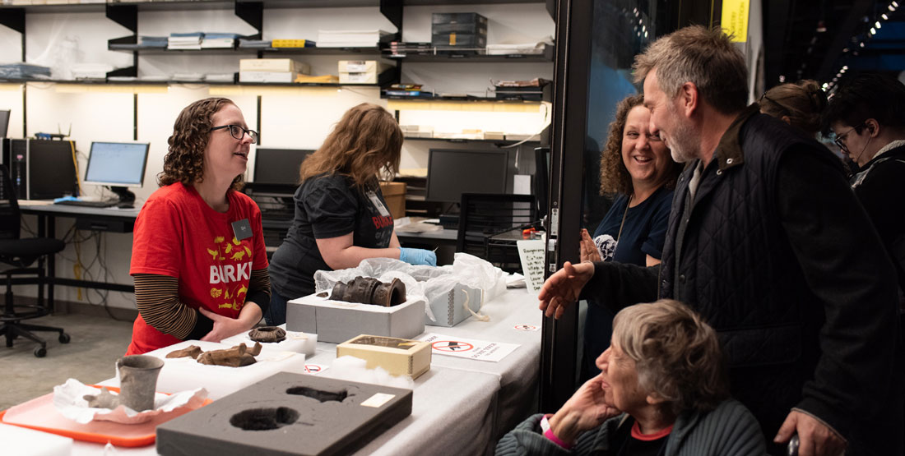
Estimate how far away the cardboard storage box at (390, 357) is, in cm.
157.8
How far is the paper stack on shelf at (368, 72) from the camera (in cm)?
503.5
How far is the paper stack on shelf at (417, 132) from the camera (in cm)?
509.8
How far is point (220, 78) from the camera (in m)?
5.361
